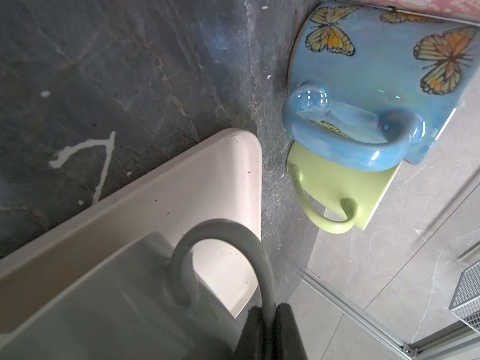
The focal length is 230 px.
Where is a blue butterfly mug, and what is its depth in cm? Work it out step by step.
Location: (382, 66)
Edges: (289, 72), (455, 105)
Apparent span = sqrt((455 - 289)**2 + (105 - 72)**2) = 169 px
Physical span ~ 10.8 cm
Depth = focal length * physical span / apparent span = 230 * 10.8 / 169 = 14.7 cm
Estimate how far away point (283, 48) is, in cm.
16.6
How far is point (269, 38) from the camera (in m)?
0.15
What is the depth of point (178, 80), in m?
0.11
